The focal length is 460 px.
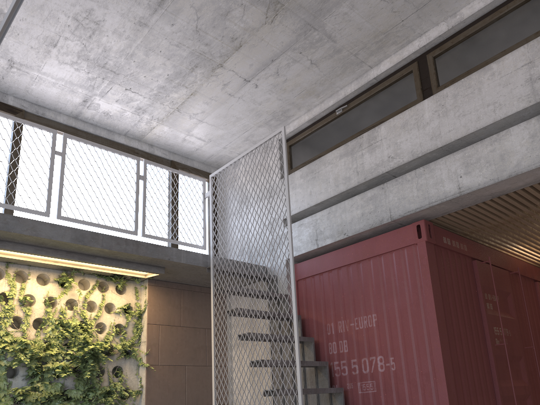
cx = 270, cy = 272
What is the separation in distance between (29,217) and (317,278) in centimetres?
341

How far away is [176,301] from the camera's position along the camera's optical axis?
6.08 meters

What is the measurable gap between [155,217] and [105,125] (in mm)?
1347

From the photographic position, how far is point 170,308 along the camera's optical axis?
19.7 ft

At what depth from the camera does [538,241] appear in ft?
18.7

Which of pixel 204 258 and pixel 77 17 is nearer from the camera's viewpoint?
pixel 77 17

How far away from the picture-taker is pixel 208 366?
6.18 meters

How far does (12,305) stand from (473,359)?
4.86 meters

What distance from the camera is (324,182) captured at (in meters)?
5.61

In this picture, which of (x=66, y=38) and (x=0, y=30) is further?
(x=66, y=38)

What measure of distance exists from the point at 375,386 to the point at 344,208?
2008 mm

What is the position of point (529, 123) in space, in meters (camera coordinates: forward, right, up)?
(3.89, 2.18, 1.25)

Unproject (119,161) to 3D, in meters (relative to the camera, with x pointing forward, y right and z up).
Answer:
(6.23, -2.03, 1.49)

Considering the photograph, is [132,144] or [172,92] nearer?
[172,92]

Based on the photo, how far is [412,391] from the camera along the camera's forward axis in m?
4.47

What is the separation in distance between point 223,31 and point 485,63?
2.56 meters

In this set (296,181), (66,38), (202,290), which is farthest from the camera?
(202,290)

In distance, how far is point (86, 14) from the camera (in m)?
4.38

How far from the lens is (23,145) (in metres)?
5.43

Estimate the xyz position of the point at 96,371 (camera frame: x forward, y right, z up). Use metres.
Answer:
(5.23, -1.97, -1.12)

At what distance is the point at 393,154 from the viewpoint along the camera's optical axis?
4.90 m

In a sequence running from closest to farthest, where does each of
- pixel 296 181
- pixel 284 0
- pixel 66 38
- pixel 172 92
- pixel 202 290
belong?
pixel 284 0
pixel 66 38
pixel 172 92
pixel 296 181
pixel 202 290

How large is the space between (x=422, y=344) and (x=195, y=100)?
3890mm
